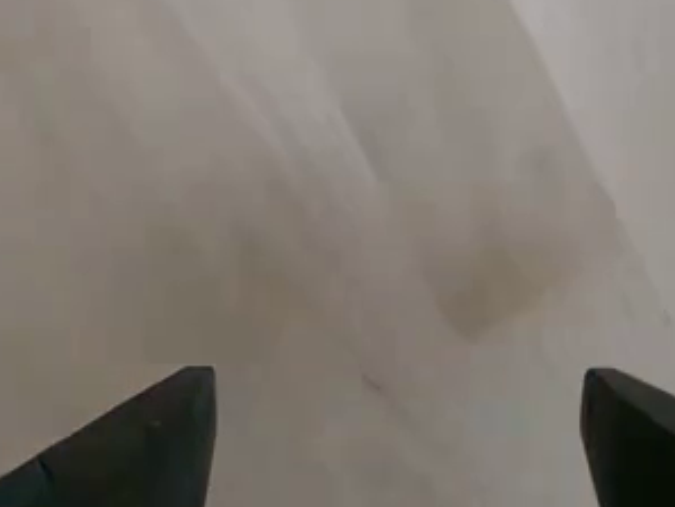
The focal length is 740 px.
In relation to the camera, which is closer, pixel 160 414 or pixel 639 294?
pixel 160 414

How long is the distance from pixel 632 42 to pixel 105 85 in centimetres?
12.6

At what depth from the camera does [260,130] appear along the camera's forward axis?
0.175 meters

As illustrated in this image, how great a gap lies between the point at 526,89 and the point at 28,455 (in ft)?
0.493

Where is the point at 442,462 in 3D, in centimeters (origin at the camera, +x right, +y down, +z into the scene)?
(2.6, 5.3, 18.5)

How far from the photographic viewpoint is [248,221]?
177 mm

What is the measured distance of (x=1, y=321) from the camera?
0.176 meters

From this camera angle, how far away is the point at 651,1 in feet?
0.582

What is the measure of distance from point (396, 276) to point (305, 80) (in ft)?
0.169

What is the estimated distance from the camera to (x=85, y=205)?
175 mm

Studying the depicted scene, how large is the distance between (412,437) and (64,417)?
0.282ft

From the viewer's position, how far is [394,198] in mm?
178

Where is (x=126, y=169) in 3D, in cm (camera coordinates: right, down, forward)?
(-5.0, -2.0, 17.4)

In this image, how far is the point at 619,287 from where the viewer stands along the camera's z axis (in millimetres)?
183

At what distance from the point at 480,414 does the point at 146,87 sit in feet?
0.372

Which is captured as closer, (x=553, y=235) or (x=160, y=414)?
(x=160, y=414)

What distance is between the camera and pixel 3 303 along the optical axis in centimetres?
17.6

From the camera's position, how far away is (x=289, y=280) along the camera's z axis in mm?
179

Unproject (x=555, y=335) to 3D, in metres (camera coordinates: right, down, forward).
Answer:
(0.054, 0.020, 0.184)

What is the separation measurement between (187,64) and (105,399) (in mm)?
83
